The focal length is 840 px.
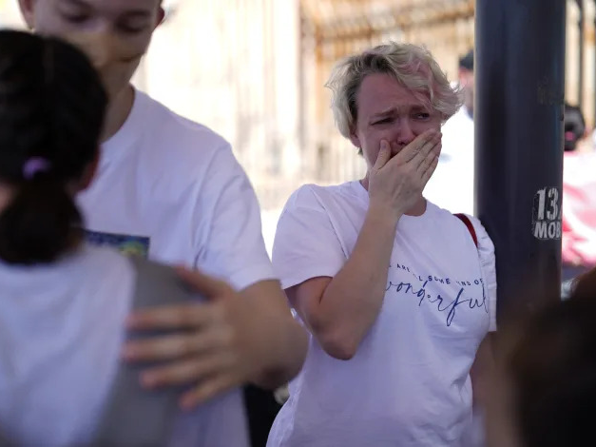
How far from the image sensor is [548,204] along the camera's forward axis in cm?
216

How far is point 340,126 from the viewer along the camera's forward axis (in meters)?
2.10

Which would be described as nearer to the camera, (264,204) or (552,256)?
(552,256)

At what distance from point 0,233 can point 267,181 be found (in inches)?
290

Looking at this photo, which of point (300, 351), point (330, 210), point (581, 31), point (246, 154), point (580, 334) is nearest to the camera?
point (580, 334)

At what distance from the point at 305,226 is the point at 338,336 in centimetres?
27

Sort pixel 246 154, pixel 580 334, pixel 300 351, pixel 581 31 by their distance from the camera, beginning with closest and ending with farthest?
1. pixel 580 334
2. pixel 300 351
3. pixel 581 31
4. pixel 246 154

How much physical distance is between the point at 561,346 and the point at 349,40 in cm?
820

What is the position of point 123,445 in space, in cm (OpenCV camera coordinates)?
(-19, 24, 92)

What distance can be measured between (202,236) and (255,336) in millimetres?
225

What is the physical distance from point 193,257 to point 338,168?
7.79 metres

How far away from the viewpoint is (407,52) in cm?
199

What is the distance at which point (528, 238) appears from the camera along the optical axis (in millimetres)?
2118

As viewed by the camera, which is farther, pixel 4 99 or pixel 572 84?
pixel 572 84

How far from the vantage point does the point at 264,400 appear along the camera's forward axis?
2.77m

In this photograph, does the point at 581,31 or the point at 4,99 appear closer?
the point at 4,99

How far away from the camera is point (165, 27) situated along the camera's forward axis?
7.95 m

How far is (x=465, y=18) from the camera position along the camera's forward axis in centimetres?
755

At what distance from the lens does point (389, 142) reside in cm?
193

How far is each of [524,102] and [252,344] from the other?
4.24 feet

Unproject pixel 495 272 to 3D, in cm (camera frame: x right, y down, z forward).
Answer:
(49, 12, 209)

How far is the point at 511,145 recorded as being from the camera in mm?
2125

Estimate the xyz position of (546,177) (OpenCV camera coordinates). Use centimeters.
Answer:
(63, -12, 213)
